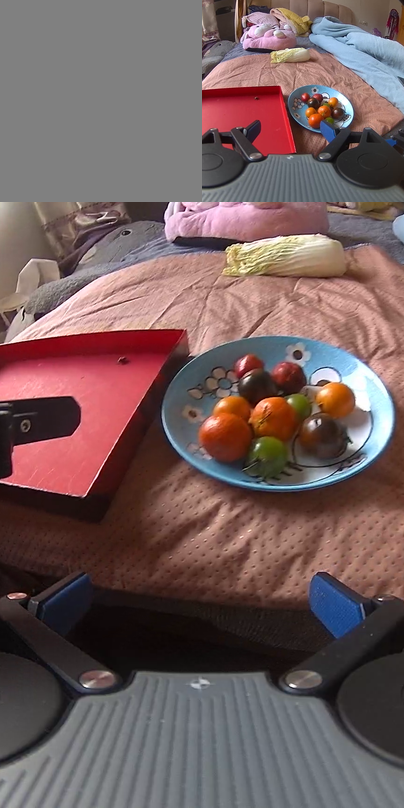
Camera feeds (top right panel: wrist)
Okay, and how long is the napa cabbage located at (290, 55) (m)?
About 0.209 meters
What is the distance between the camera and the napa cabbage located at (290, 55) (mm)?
About 590 millimeters
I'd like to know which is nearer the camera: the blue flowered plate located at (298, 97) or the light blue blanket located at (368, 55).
The blue flowered plate
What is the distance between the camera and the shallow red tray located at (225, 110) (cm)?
About 31.9 centimeters
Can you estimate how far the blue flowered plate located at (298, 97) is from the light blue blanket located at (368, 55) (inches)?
About 18.3 inches
